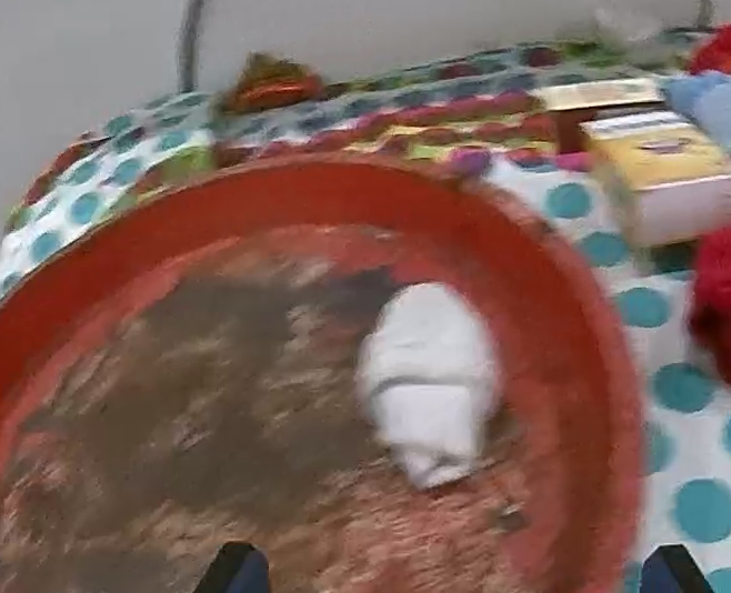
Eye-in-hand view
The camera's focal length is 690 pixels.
**By what amount is the spot at pixel [29, 234] deeper than the glossy red tray near [576, 312]?**
0.171 m

**By what amount is the spot at pixel [199, 2] deeper than the spot at pixel [531, 582]?**
0.247 m

**By what amount is the spot at pixel [299, 169] deeper than the spot at pixel [636, 323]?**
0.079 m

**What's the depth to the spot at pixel [431, 575]?**
0.206 m

**How much distance separates the camera from the spot at pixel [627, 401]?**
0.191 m

**Please determine how far apart the glossy red tray near [576, 312] and the spot at pixel [199, 2] are.**
0.355 m

